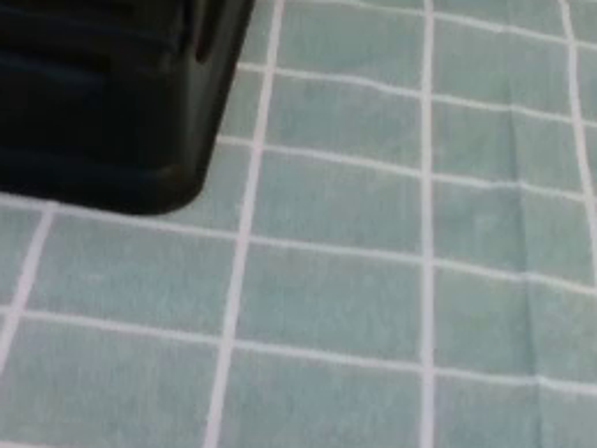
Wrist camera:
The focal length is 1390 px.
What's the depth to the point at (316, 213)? 38.1 cm, roughly.
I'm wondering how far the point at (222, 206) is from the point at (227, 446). Best guess: 8.5 cm.
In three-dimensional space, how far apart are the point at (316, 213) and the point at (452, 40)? approx 11.2 cm
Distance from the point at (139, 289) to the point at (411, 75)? My estimate is 13.8 cm.
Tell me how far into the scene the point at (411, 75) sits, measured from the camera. Estimated at 44.3 cm.
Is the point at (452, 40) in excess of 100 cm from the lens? no
